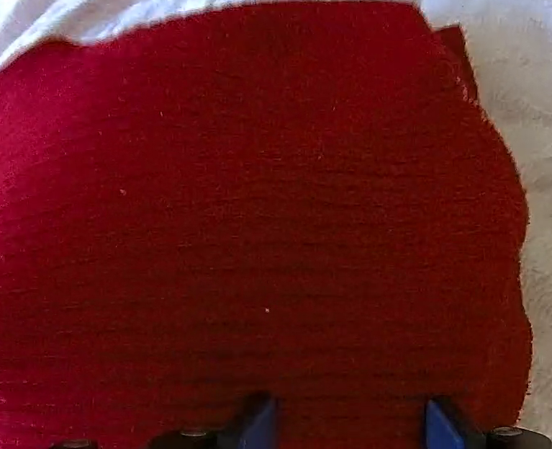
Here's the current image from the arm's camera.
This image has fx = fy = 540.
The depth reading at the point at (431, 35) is 9 inches.
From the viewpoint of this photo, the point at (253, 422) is 4 inches away.
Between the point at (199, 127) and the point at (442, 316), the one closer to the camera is the point at (442, 316).
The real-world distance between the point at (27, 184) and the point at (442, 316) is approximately 6 inches.
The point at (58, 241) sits 7 inches from the camera.
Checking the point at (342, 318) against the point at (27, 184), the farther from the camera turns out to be the point at (27, 184).
